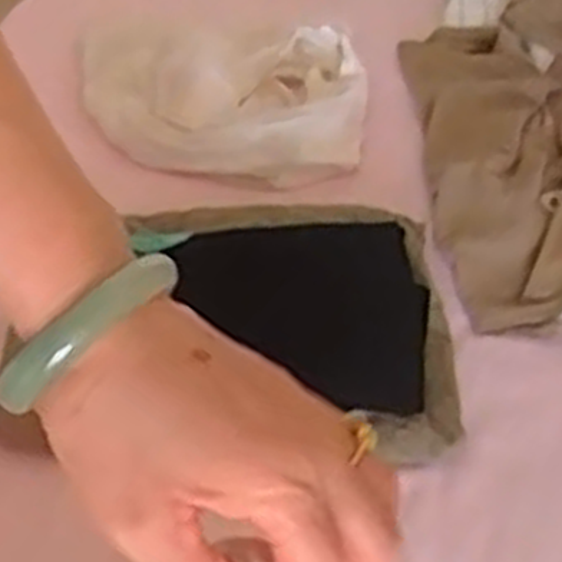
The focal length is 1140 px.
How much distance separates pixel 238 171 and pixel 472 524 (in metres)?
0.314

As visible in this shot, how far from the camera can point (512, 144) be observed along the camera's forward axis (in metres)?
0.880

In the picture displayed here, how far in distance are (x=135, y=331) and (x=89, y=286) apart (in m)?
0.019

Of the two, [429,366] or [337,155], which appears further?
[337,155]

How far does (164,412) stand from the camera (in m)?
0.325

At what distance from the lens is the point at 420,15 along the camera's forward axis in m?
1.007

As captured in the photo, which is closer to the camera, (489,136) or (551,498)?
(551,498)

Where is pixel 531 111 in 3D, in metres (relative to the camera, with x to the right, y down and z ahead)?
(0.196, -0.134, 0.911)

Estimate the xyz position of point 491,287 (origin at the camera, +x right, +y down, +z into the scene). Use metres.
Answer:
(0.148, 0.004, 0.815)

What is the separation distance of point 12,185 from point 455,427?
1.493ft

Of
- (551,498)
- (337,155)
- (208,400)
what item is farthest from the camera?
(337,155)

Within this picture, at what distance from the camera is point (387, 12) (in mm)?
1022

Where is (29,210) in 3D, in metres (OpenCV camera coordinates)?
(-0.073, -0.021, 0.329)

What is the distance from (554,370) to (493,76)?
280 mm

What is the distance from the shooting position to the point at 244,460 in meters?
0.328

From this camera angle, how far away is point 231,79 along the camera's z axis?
0.896 m

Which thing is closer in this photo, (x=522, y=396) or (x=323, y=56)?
(x=522, y=396)

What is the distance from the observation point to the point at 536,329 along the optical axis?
0.787 m

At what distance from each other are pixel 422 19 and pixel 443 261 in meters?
0.289

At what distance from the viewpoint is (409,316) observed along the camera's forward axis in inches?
30.48

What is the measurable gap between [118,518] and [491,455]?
45.4 centimetres

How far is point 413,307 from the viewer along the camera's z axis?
2.540 ft

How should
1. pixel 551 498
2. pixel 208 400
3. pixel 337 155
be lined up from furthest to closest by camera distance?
pixel 337 155, pixel 551 498, pixel 208 400
